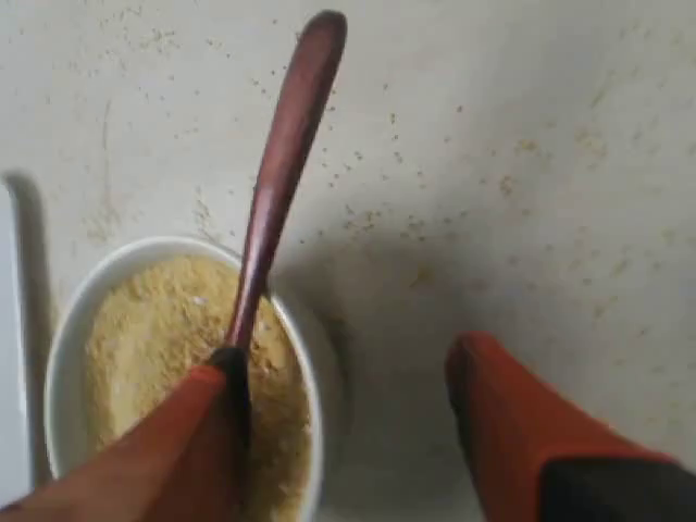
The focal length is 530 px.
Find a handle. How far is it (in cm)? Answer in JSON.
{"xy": [315, 60], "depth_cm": 13.4}
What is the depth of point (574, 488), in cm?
6.4
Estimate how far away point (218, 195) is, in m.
0.24
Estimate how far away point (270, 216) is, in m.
0.14
